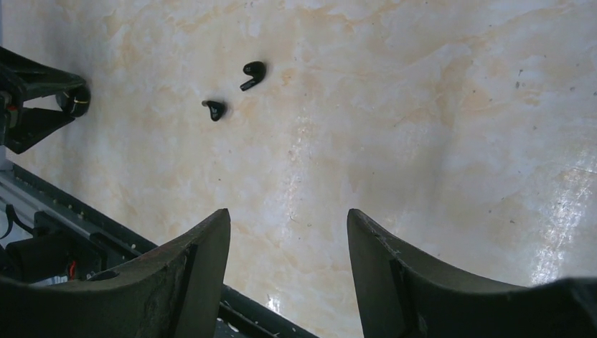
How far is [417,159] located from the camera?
0.210 metres

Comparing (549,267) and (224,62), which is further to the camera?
(224,62)

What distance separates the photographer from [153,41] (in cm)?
33.5

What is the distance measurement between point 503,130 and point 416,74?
64 millimetres

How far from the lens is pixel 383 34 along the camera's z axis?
215 millimetres

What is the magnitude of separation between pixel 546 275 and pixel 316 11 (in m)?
0.233

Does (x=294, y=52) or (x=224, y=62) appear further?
(x=224, y=62)

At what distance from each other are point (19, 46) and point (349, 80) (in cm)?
57.3

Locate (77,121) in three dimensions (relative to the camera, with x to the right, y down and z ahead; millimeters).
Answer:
(-308, -66, 428)

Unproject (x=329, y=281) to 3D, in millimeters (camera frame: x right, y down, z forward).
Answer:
(25, 92, 252)

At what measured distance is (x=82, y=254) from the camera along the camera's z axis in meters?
0.434

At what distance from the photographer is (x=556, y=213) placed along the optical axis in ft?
0.576

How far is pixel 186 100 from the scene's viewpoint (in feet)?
1.041

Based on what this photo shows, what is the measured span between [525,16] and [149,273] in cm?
22.3

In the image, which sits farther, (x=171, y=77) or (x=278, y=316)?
(x=171, y=77)

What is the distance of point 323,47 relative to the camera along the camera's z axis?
0.781 feet

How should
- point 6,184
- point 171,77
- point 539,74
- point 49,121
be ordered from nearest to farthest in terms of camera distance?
point 539,74
point 171,77
point 49,121
point 6,184

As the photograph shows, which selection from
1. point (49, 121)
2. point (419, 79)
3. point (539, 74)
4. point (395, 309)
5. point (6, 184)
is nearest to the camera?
point (395, 309)

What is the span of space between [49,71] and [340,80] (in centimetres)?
35.7

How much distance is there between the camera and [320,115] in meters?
0.244

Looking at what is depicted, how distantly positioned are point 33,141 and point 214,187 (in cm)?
26.6

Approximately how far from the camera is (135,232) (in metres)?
0.387

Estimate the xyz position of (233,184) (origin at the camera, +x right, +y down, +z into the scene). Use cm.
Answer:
(-6.2, 1.5, 29.5)
